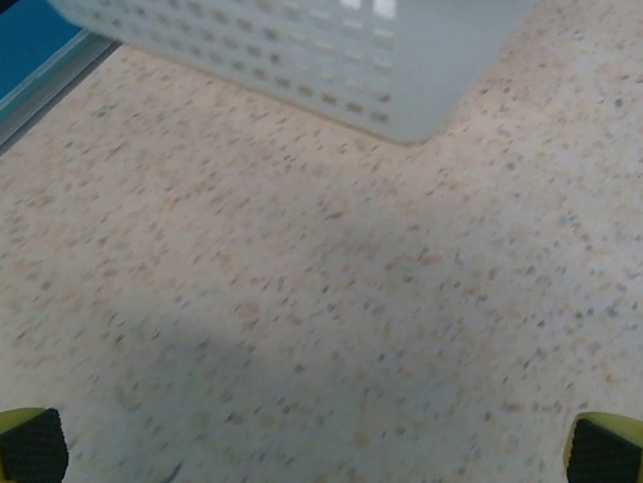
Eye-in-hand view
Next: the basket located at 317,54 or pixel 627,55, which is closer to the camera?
the basket located at 317,54

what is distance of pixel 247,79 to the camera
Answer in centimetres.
22.0 cm

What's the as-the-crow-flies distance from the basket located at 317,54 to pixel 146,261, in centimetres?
9.5 cm

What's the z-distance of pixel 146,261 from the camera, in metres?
0.184 m

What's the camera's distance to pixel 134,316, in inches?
6.8 in

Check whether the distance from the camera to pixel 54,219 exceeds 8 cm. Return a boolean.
true

